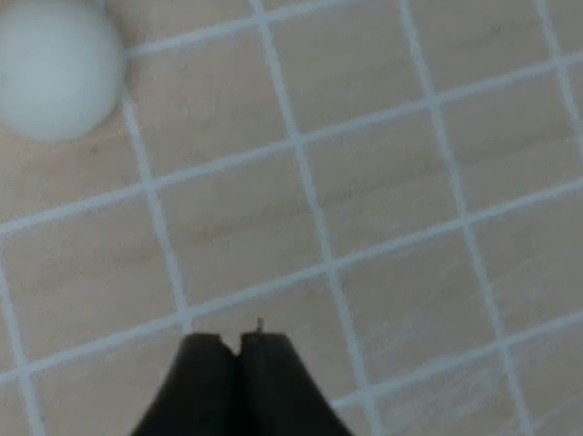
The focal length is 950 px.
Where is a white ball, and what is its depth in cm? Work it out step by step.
Pixel: (53, 55)
Endpoints: (0, 14), (104, 118)
Size in the image = √((104 − 0)² + (118 − 14)²) = 147 px
Actual size ≈ 3.8 cm
Distance = focal length × actual size ÷ size in the image = 950 × 3.8 ÷ 147 = 24.6 cm
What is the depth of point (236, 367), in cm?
10.5
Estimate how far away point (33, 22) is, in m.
0.248
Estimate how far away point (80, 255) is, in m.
0.275
